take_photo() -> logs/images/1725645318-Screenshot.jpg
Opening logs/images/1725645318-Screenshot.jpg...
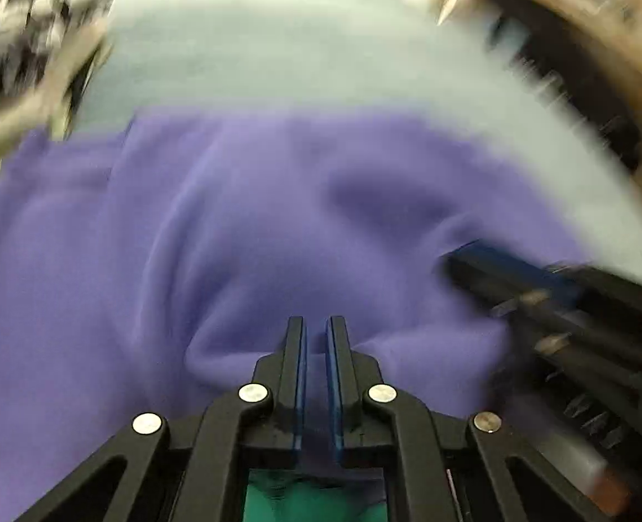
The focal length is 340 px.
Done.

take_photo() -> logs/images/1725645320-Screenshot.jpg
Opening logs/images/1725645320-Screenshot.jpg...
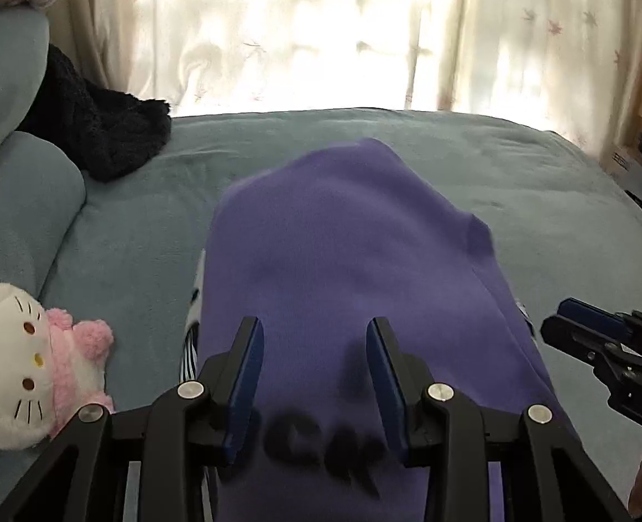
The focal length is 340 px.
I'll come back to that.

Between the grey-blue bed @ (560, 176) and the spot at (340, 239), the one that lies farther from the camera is the grey-blue bed @ (560, 176).
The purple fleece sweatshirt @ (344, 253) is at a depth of 13.3 cm.
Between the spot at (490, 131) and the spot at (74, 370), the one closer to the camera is the spot at (74, 370).
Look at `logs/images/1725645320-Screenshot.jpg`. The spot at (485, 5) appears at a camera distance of 67.3 cm.
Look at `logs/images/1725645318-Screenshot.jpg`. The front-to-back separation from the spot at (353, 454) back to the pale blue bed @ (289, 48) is 31.7 cm.
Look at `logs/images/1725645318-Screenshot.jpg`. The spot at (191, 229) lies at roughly 13.6 cm from the camera.
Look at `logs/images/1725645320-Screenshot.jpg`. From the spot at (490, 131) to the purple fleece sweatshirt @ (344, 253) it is 90.8 cm.
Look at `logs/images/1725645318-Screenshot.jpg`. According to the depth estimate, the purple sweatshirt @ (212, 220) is 13.7 cm from the camera.
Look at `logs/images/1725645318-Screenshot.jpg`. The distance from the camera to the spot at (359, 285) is 14.0 cm.
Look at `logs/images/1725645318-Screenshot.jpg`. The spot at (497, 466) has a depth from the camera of 5.3 cm.
